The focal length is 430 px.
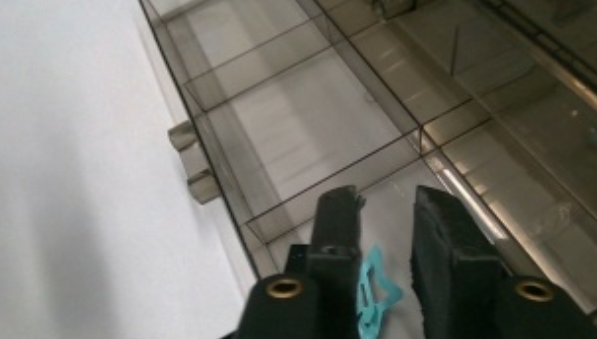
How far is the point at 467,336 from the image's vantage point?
0.213 feet

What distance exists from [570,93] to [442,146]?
7.1cm

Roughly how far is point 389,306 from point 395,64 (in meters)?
0.101

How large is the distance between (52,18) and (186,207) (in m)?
0.167

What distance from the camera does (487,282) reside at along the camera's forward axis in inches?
2.55

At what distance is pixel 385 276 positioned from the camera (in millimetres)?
133

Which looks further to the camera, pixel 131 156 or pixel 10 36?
pixel 10 36

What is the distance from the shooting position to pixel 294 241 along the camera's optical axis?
14.9cm

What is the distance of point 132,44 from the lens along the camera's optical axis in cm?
23.3

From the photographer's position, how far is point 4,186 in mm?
197

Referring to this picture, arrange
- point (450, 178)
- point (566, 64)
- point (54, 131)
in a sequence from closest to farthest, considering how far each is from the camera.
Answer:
point (566, 64) → point (450, 178) → point (54, 131)

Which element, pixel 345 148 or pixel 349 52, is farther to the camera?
pixel 349 52

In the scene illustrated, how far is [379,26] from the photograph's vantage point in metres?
0.192

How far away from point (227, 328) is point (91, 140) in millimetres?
112

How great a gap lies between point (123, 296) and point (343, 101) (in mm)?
111

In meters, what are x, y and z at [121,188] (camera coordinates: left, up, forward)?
(0.071, -0.008, 0.182)

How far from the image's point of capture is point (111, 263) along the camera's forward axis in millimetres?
163

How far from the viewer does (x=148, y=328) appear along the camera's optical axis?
146mm

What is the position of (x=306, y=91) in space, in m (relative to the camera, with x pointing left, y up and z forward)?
(-0.004, 0.033, 0.186)

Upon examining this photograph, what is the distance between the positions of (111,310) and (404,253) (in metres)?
0.103

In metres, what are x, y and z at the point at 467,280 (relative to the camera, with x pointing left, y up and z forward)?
(-0.027, -0.018, 0.065)

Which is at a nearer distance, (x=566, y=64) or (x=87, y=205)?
(x=566, y=64)

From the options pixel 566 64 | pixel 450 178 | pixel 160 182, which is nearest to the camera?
pixel 566 64
